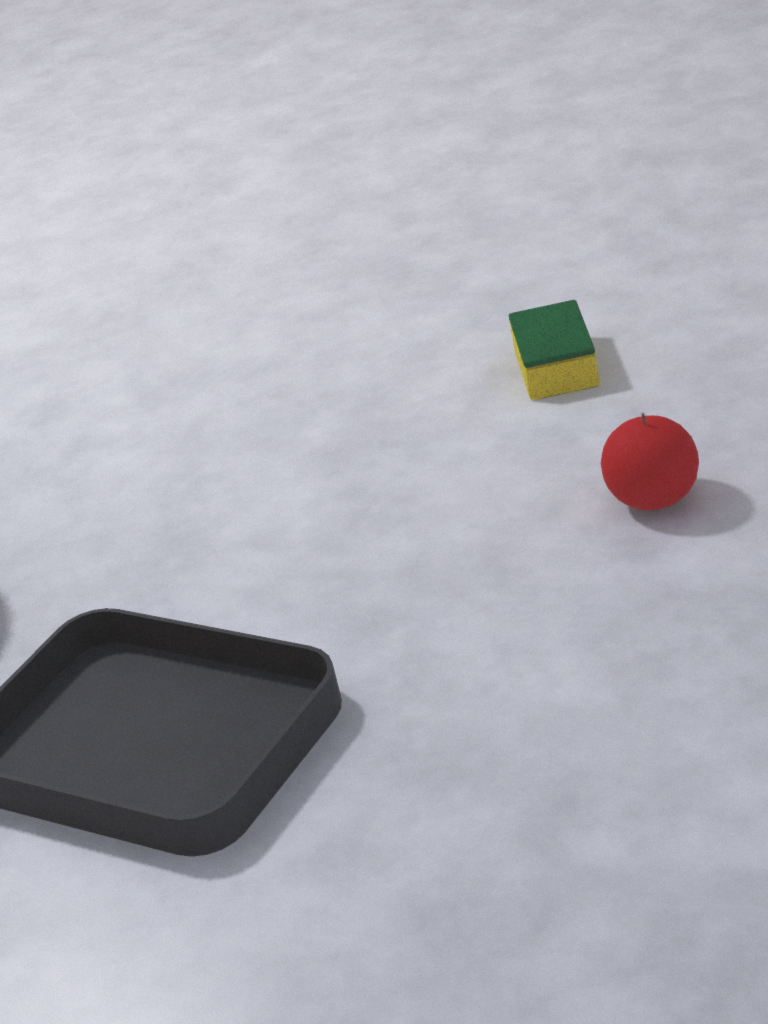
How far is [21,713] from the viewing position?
154.3 cm

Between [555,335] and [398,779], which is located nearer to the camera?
[398,779]

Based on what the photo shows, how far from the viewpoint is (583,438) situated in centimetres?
172.1

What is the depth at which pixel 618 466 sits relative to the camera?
5.188ft

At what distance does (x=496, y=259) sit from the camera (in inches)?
79.73

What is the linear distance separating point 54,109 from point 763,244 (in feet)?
3.435

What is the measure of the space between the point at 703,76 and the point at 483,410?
0.703m

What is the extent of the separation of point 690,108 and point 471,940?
122.9 cm

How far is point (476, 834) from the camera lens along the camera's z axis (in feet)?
4.408

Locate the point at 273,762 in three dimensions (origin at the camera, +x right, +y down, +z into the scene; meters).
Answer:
(-0.075, 0.170, 1.408)

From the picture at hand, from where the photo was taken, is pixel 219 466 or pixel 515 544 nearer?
pixel 515 544

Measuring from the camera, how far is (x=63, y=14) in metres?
2.915

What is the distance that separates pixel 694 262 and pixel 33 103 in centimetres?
105.4

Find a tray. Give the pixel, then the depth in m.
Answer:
(159,728), 1.496 m

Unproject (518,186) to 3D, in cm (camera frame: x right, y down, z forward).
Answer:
(14.0, -33.9, 215.5)

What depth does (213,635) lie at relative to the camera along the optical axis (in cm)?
153.6

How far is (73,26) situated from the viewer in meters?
2.863
